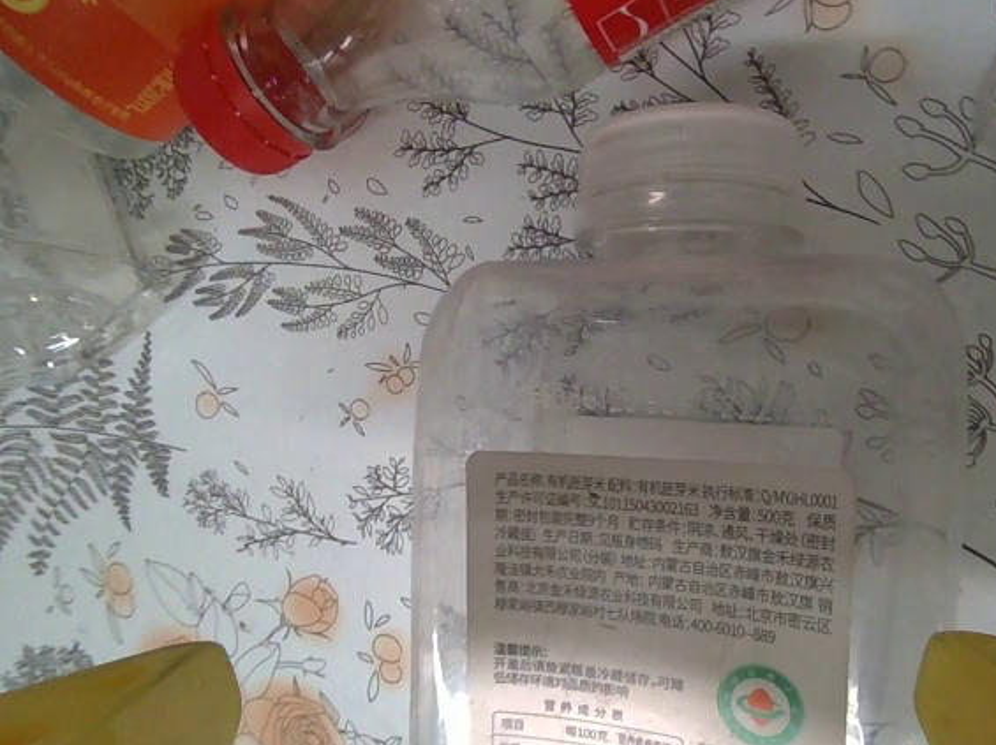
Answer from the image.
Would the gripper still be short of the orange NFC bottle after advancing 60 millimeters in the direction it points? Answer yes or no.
Yes.

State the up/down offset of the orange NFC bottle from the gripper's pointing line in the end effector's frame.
80 millimeters up.

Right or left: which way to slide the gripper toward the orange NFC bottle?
Left.

